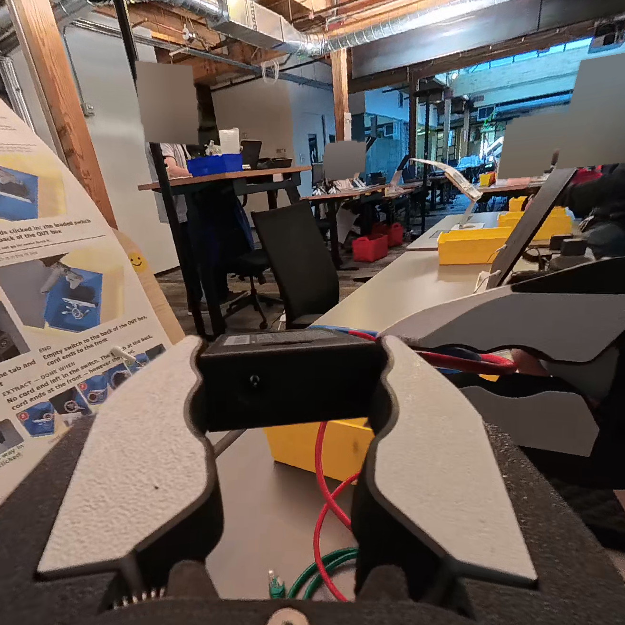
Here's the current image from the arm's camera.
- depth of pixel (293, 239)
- Roughly 164.0cm from the viewpoint.
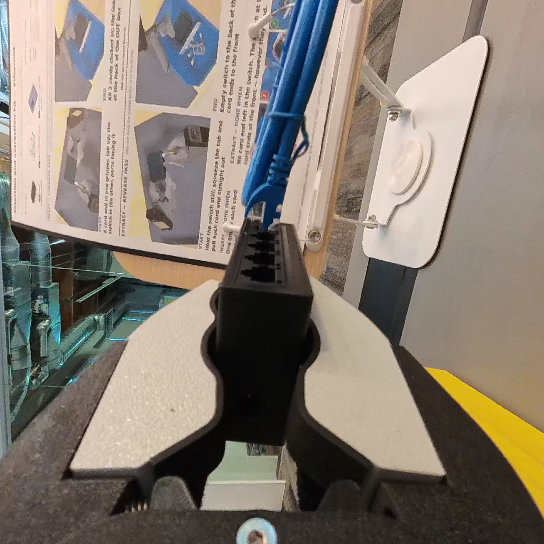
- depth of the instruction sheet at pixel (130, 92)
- Roughly 35.1cm from the viewpoint.
